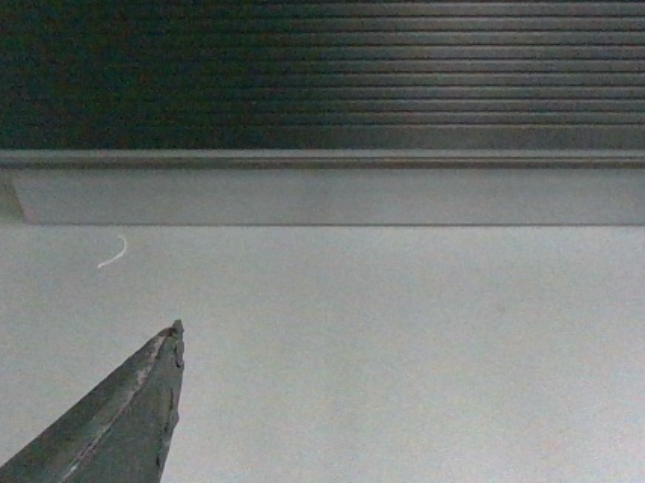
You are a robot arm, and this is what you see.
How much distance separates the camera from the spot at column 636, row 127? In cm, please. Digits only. 96.7
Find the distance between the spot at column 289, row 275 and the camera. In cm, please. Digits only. 107.5
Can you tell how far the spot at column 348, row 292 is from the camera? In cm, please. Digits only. 102.6
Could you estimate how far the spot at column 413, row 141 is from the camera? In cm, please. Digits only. 101.9
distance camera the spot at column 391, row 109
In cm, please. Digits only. 99.2
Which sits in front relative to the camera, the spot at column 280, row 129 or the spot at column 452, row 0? spot at column 452, row 0
